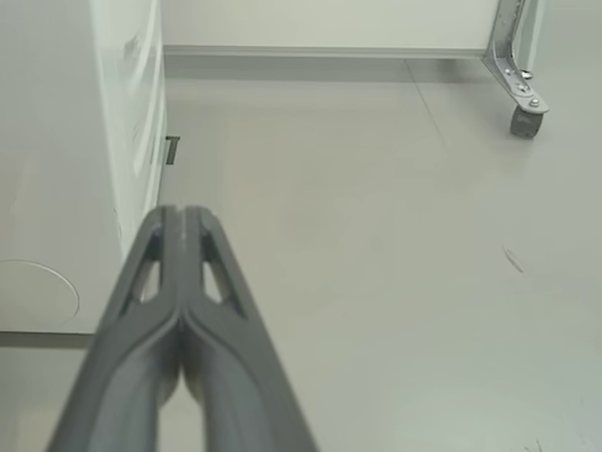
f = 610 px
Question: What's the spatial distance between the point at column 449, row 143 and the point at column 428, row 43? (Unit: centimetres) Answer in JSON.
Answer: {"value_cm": 20.1}

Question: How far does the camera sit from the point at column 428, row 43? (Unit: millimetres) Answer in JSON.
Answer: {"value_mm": 1091}

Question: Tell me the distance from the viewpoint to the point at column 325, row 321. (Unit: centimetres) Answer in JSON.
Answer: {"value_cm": 68.7}

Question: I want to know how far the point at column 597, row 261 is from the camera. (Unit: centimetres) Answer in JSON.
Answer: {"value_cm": 81.8}

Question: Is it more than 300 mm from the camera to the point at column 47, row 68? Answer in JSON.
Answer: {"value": true}

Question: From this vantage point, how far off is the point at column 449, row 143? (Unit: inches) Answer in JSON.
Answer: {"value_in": 39.7}

